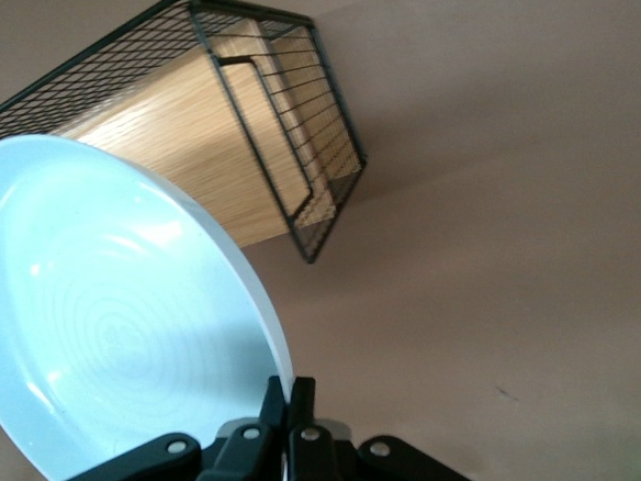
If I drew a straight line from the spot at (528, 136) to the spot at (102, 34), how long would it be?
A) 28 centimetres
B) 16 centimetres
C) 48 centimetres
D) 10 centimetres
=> C) 48 centimetres
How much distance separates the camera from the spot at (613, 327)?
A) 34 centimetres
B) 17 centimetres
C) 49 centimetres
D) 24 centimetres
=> C) 49 centimetres
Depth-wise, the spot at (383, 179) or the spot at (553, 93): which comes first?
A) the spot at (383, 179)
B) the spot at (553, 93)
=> B) the spot at (553, 93)
